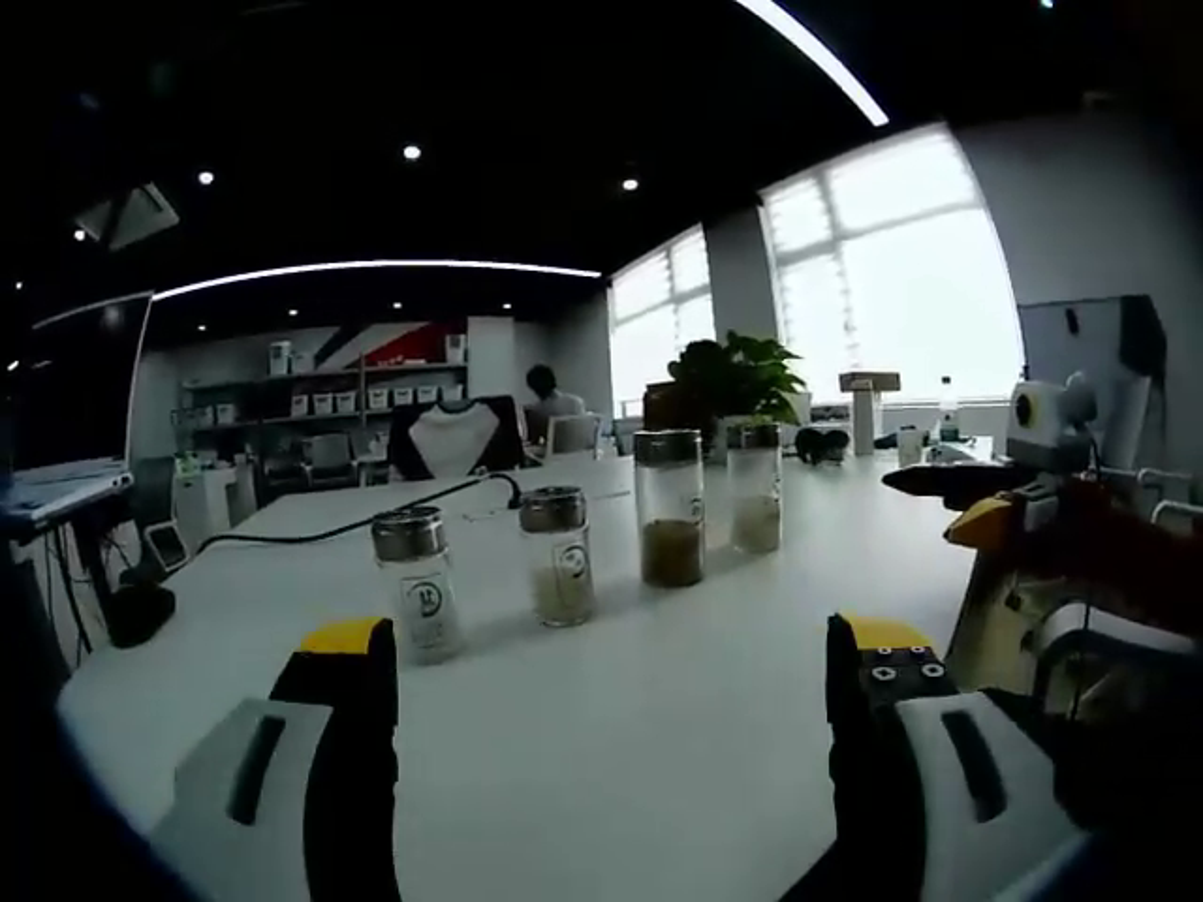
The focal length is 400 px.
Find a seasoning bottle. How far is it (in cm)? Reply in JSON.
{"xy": [670, 506], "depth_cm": 29.2}
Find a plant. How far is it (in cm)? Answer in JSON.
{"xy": [741, 376], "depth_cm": 99.3}
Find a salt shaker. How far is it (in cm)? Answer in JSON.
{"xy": [406, 540], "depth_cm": 18.4}
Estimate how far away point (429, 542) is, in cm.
19.3
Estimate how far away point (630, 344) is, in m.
4.287
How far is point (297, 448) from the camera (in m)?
3.722
